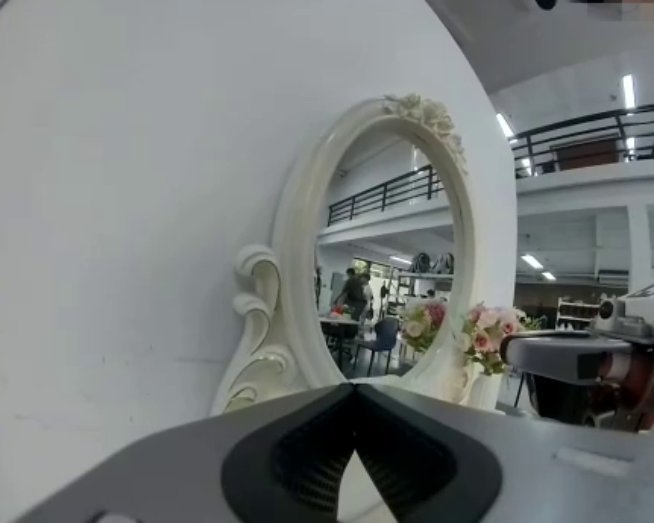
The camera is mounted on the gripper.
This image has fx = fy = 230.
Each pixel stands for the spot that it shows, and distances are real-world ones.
Prompt: Judging from the image, how far is point column 489, row 178 from point column 167, row 393? No need to be exact.
Response: 41 inches

Prompt: I'd like to know the distance between point column 202, row 115 and point column 249, row 206. No need to be exact.
Response: 6 inches

Prompt: Can you see whether point column 489, row 178 or point column 193, row 294 is farther from the camera?
Response: point column 489, row 178

Prompt: Roughly how far is point column 524, row 455 from point column 193, row 294 in the actual scene? No need to be exact.
Response: 13 inches

Prompt: Can you tell me whether point column 524, row 455 or point column 202, row 115 is closer to the camera?
Response: point column 524, row 455

Prompt: Guess how far point column 249, row 206 is from the lens. No need to be exact.
Response: 12 inches

Prompt: Depth of point column 167, row 393 from the viewer? No need to be exact.
Response: 10 inches

Prompt: is point column 211, row 172 closer than 24 inches to the camera
Return a boolean.
Response: true

